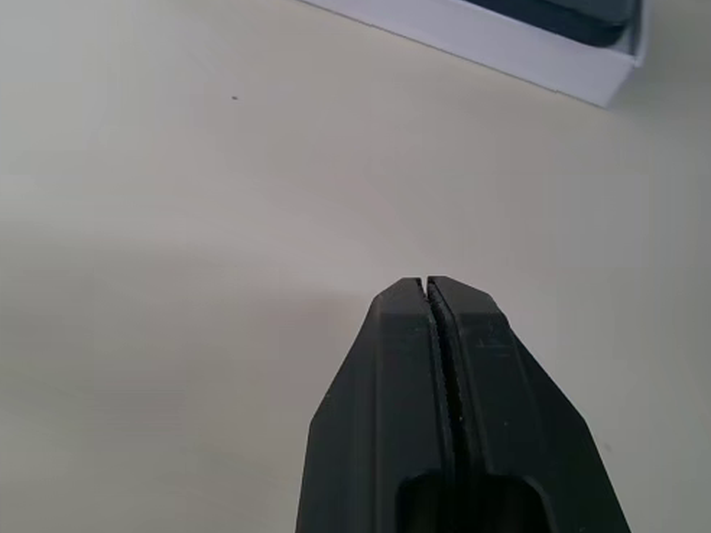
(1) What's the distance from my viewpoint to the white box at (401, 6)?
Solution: about 182 mm
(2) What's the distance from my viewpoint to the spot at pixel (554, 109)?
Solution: about 188 mm
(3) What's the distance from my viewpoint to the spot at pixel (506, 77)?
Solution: about 192 mm
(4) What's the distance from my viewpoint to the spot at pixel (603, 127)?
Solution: about 187 mm
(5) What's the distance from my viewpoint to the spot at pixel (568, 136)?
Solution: about 182 mm
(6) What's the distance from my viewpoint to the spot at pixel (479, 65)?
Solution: about 193 mm
